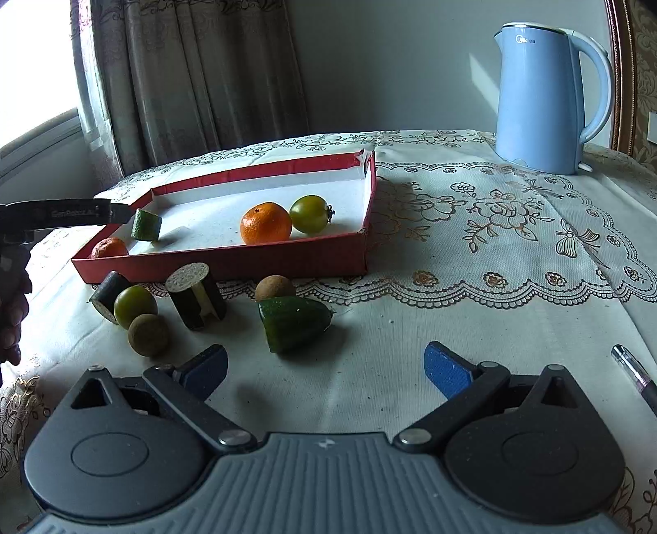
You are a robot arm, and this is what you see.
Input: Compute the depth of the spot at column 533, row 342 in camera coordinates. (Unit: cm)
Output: 15 cm.
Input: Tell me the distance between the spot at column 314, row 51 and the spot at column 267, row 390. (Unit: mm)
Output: 1340 mm.
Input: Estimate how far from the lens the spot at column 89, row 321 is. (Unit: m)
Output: 0.22 m.
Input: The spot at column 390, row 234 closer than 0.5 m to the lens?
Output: Yes.
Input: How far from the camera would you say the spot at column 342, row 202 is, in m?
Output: 0.31 m.
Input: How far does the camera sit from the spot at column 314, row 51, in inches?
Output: 41 in.
